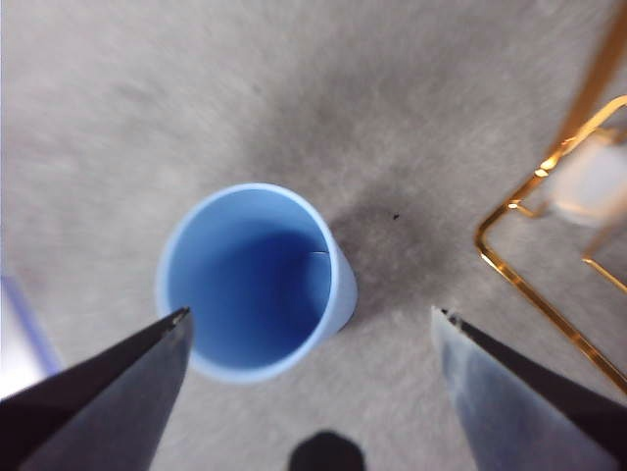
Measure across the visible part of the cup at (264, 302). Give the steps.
Actual size ≈ 8.4 cm
Edges: (199, 203), (301, 358)
Apparent size = √((301 − 199)² + (358 − 203)²) = 186 px
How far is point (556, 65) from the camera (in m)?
0.271
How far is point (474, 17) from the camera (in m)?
0.291
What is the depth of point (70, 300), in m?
0.335
